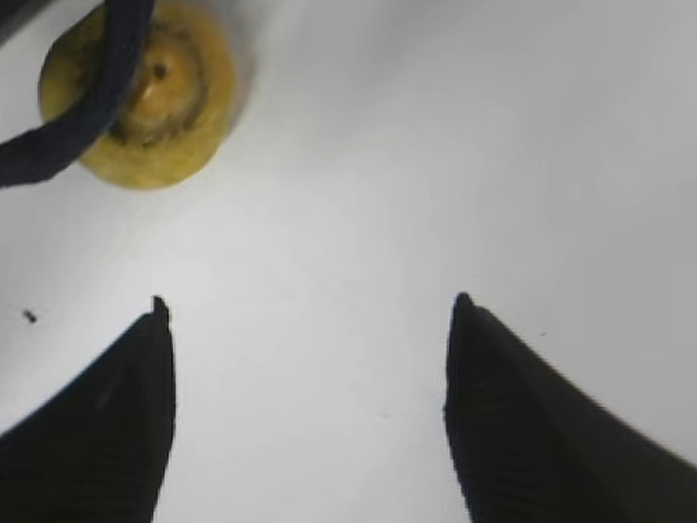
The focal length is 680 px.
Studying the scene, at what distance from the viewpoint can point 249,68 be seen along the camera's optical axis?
279 mm

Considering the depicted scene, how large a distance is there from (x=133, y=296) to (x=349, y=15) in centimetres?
15.4

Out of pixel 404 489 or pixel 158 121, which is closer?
pixel 158 121

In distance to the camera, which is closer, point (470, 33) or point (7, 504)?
point (7, 504)

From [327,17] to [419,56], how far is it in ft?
0.138

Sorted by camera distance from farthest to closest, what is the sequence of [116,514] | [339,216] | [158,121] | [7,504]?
[339,216] > [158,121] > [116,514] > [7,504]

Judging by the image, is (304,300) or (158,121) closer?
(158,121)

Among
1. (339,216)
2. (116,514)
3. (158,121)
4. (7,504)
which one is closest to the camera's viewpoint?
(7,504)

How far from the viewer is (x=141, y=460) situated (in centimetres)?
10.0

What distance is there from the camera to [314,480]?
12.86 inches

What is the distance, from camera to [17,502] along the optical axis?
67 millimetres

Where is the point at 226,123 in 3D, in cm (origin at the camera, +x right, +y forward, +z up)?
(-4.8, 26.3, 5.4)

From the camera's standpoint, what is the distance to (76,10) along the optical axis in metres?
0.271

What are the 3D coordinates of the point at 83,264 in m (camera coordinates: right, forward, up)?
(-0.117, 0.297, -0.002)

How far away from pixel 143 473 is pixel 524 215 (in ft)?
0.763

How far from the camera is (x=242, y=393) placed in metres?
0.315

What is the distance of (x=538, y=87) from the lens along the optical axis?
0.289m

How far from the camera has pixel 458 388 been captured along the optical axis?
0.380ft

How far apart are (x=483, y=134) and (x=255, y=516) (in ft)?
0.675

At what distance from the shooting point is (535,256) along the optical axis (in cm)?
30.5

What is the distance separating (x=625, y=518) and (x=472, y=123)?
241mm

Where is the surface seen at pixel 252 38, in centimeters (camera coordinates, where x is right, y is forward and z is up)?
(-4.0, 27.6, 9.3)

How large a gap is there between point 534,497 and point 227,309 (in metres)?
0.232
